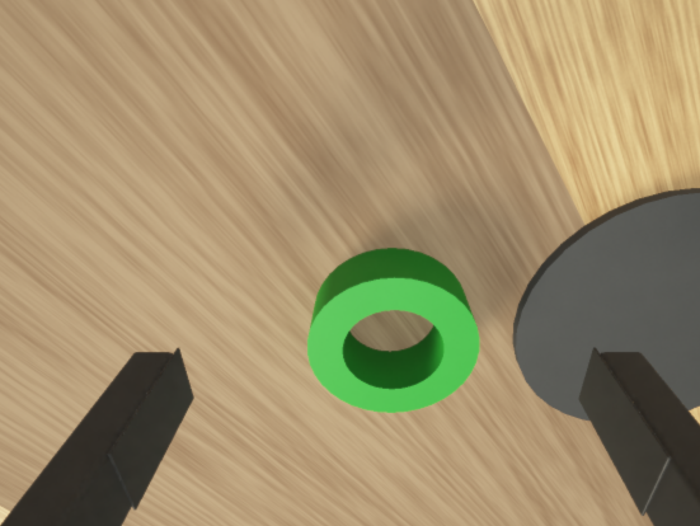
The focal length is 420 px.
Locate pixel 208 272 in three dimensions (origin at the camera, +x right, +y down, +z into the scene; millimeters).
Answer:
(-47, 3, 143)

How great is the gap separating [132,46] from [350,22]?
0.056 m

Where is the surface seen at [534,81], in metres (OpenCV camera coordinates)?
(0.050, -0.049, 0.110)

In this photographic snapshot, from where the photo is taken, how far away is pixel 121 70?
11.4 centimetres

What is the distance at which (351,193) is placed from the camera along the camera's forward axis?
5.02 inches

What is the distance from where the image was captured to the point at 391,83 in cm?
11.2

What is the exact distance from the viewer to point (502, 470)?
0.188 meters

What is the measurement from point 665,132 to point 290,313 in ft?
0.421

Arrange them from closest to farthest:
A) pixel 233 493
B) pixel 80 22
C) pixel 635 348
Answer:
pixel 80 22, pixel 635 348, pixel 233 493

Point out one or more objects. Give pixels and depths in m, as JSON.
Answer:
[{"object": "coaster", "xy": [656, 296], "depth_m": 0.136}]

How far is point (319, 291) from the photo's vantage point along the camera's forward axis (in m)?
0.142

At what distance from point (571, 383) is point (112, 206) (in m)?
0.170

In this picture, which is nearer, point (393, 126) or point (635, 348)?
point (393, 126)

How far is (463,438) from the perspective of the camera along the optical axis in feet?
0.585

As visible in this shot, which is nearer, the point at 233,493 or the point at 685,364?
the point at 685,364

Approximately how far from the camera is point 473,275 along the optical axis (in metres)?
0.140

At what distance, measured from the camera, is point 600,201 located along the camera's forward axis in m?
0.126
